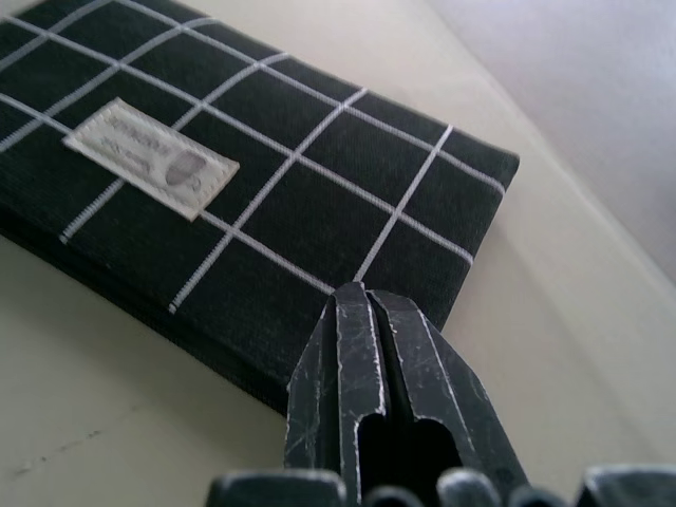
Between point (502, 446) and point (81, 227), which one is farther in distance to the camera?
point (81, 227)

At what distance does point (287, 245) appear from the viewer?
4.70 inches

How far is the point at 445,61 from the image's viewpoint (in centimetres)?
21.2

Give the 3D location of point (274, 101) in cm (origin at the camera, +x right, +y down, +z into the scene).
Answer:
(-2.0, -5.3, 14.5)

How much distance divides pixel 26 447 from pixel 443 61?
226 mm

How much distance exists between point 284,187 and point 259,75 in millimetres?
50

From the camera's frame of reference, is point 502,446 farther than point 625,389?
No

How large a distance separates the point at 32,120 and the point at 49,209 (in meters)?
0.037

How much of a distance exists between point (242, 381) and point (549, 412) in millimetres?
93

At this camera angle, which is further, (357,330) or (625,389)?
(625,389)

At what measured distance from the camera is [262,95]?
0.145m

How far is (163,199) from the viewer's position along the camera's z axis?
4.79 inches

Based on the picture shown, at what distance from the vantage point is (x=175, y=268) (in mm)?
111

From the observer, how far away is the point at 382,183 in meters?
0.134

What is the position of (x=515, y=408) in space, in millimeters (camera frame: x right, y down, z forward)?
(55, 47, 125)

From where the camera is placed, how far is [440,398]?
0.196 feet

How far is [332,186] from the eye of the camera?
131mm

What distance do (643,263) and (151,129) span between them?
19.2cm

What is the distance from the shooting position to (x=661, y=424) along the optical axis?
0.426 ft

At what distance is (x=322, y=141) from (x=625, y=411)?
0.428ft

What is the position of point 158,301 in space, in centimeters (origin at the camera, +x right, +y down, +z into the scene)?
(-4.5, 1.2, 10.7)
